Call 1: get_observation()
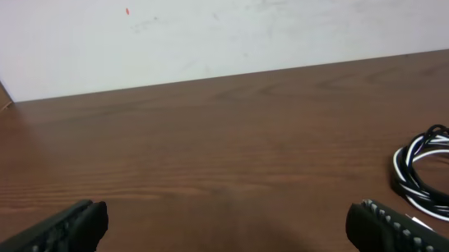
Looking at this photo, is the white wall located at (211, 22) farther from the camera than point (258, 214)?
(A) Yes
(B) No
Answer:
A
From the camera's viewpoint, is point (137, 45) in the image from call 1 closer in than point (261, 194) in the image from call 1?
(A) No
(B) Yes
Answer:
A
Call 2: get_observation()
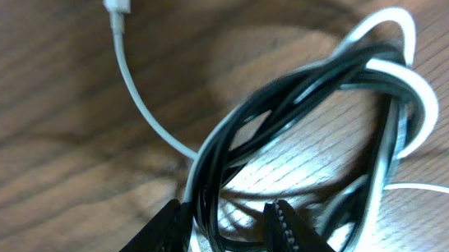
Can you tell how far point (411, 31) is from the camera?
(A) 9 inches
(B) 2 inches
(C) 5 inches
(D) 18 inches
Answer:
C
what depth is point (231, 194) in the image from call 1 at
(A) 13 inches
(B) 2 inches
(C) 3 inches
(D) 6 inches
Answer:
A
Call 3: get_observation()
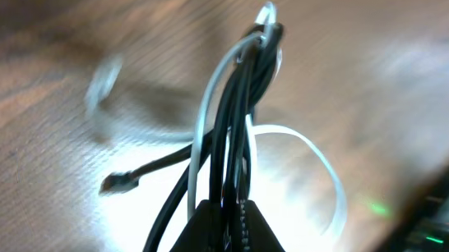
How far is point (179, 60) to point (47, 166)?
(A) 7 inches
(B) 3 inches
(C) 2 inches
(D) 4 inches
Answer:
D
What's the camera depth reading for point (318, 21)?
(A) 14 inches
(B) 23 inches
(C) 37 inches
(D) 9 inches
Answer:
D
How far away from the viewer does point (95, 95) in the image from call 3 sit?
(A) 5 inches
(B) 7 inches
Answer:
B
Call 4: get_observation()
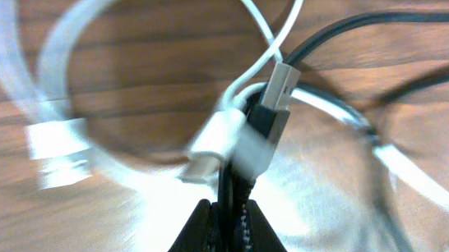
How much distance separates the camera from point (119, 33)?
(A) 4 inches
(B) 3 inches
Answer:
A
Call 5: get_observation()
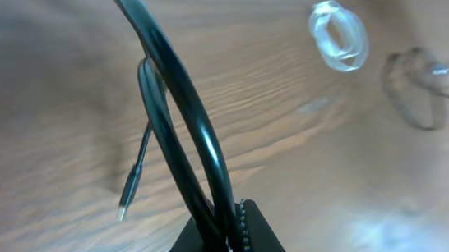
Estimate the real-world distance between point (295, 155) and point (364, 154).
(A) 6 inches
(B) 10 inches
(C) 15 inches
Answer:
A
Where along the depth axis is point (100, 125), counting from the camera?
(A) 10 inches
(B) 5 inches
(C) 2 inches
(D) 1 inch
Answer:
A
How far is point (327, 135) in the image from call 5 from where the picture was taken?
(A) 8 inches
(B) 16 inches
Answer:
B
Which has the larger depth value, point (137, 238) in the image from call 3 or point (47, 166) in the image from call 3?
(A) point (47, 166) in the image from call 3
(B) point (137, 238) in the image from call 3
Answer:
B
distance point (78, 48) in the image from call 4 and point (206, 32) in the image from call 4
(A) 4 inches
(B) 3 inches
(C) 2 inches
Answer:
C
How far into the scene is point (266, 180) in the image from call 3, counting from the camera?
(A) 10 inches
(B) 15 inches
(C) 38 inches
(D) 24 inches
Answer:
A
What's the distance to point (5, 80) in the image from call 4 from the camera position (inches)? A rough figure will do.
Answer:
4 inches
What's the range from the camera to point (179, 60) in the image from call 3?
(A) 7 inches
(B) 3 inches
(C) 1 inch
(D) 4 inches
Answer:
A
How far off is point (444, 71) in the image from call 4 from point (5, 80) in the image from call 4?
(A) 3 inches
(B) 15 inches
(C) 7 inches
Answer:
C
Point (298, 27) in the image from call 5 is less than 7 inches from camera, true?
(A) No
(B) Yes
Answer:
A
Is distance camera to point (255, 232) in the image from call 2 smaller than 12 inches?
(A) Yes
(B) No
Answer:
A
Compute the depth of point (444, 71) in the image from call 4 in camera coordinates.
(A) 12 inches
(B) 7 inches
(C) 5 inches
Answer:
C
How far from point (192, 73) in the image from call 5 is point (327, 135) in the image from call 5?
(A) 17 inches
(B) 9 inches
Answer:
B
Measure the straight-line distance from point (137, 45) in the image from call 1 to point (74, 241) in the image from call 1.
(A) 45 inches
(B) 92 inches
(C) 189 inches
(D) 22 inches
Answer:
D
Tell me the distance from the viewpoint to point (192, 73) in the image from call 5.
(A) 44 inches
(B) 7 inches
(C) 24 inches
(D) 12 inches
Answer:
D
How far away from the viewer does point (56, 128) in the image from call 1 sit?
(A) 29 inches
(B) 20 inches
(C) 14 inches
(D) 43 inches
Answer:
B
